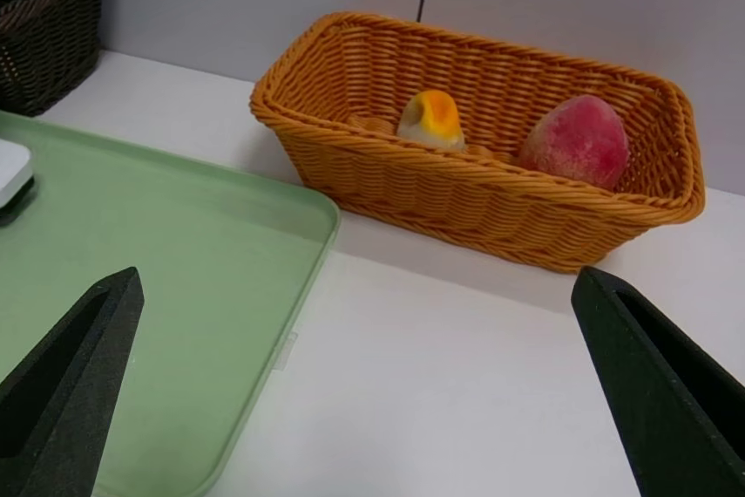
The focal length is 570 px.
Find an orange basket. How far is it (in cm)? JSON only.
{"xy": [441, 207], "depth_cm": 39.6}
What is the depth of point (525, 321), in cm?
37.6
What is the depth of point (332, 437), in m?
0.311
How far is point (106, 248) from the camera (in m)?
0.396
